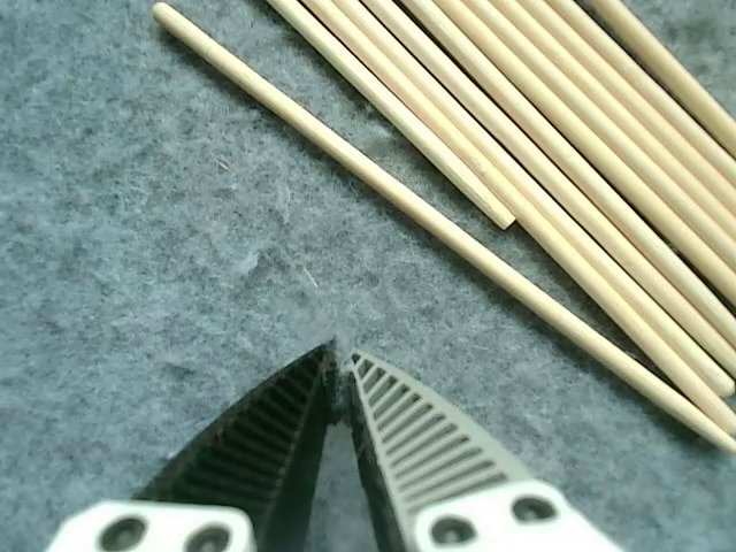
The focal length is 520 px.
Is the camera more than 30cm away from the loose chopsticks seen at (552, 171)? Write 1 for yes and 0 for no.
0
Measure the loose chopsticks seen at (552, 171) to the spot at pixel (485, 435), straight line. Reply in plain English.
Roughly 8cm in a straight line.
Report the depth value at the spot at pixel (206, 320). Reply in plain English.
Estimated at 14cm.
Camera distance of the spot at pixel (160, 490)? Reply in plain English.
Close to 8cm.
